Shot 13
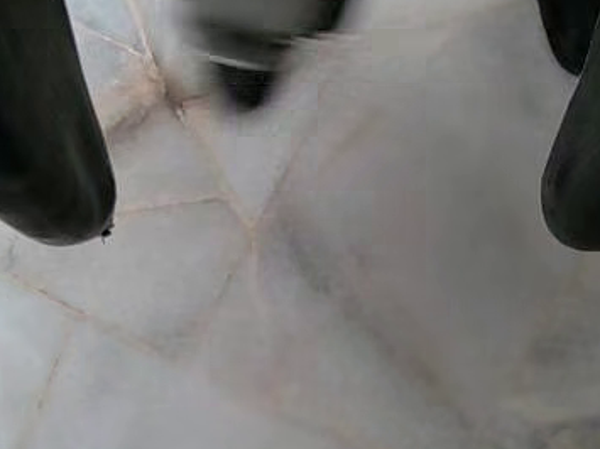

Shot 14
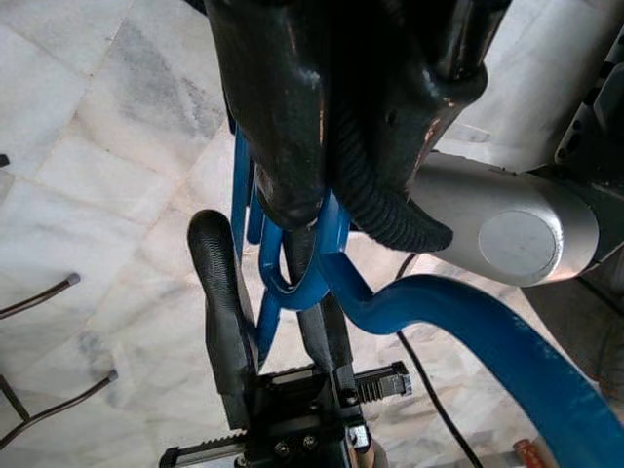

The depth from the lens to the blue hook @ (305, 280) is 10 cm.
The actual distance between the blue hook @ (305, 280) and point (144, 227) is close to 95 cm.
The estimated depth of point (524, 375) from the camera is 6 cm.
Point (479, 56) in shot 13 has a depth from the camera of 66 cm.
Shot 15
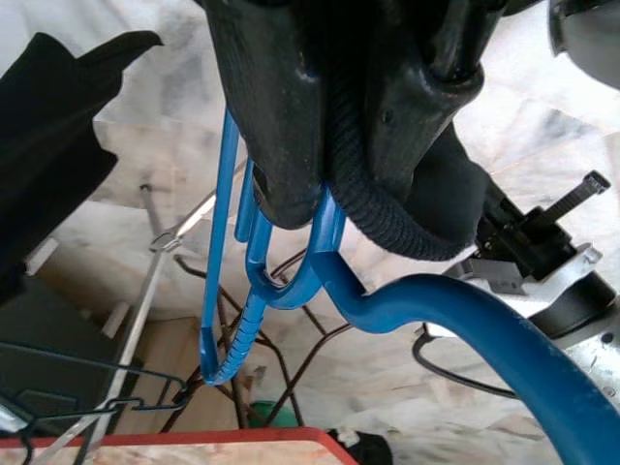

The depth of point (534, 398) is 6 cm.
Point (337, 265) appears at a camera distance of 9 cm.
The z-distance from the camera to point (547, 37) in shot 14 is 89 cm.
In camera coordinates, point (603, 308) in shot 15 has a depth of 24 cm.
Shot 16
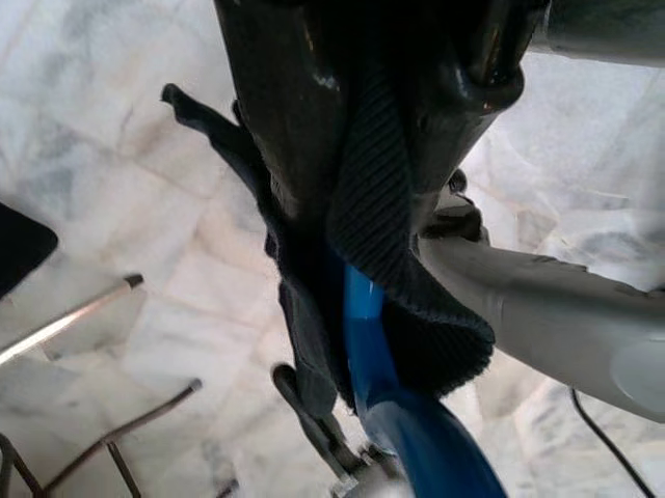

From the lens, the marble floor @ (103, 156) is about 84 cm away.
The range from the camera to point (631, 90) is 82 cm.
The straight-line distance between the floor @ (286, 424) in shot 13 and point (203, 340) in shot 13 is 13 cm.
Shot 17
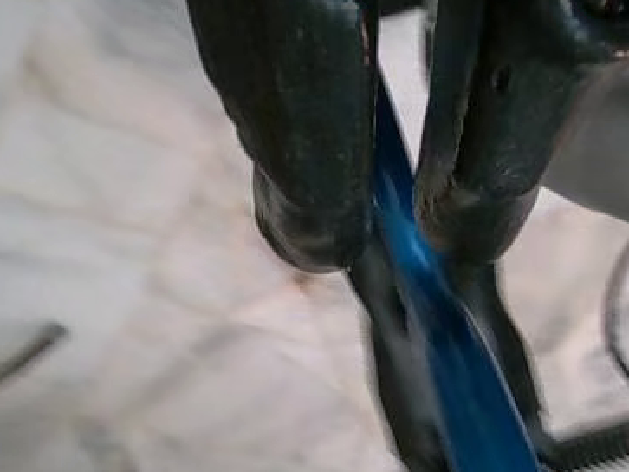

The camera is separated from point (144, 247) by 103 cm.
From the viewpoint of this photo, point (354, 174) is 8 cm away.
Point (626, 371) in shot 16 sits 25 cm from the camera.
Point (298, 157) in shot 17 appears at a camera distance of 7 cm.
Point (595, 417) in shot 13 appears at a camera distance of 71 cm.
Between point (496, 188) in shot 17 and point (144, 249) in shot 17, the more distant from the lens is point (144, 249) in shot 17.
